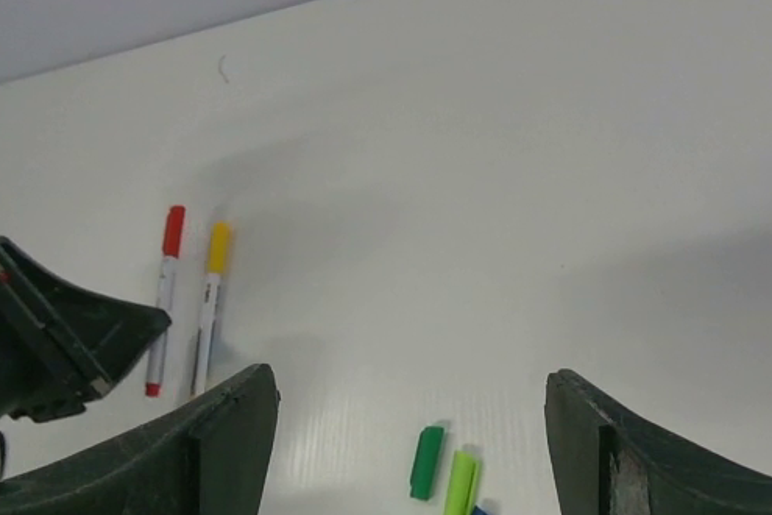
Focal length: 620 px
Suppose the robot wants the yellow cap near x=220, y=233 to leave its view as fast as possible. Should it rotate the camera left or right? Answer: right
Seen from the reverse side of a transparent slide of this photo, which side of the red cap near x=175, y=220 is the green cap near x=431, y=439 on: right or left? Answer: left
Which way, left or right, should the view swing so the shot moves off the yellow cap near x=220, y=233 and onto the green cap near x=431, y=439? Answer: right
